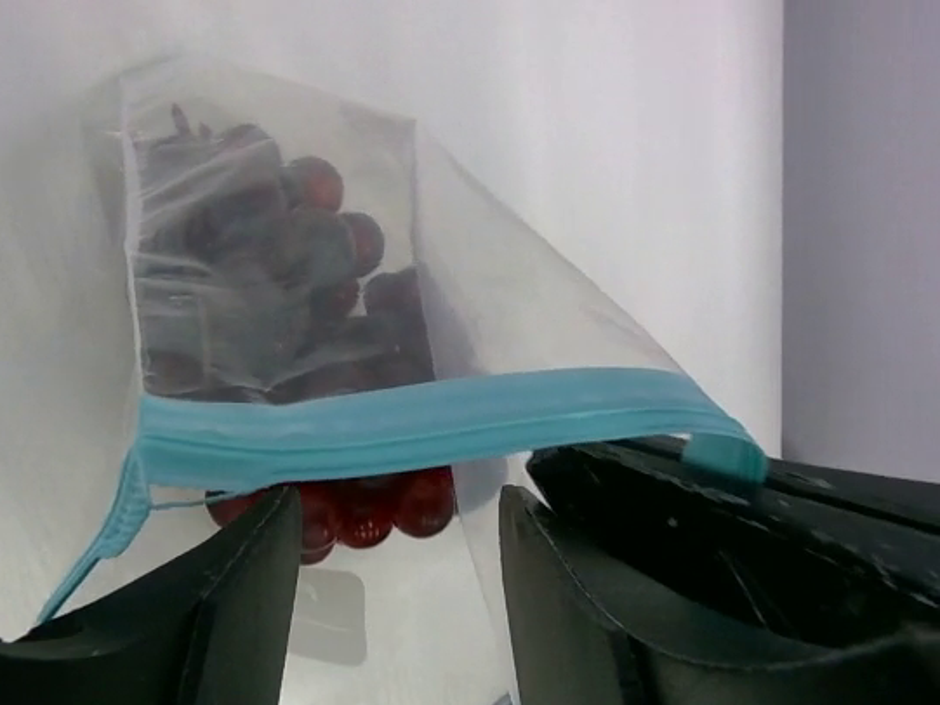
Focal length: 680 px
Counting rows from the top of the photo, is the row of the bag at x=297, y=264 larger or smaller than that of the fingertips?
smaller
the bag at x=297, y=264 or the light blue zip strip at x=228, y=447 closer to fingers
the light blue zip strip
